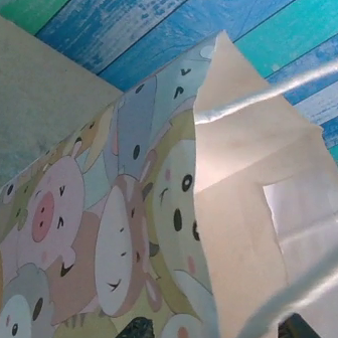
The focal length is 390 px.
| estimated depth of the spot at pixel 230,167 (cm) | 27.9 |
| the spot at pixel 163,281 vs the spot at pixel 2,332 nearer | spot at pixel 163,281 |
| viewer distance to the spot at pixel 61,173 (cm) | 21.8 |
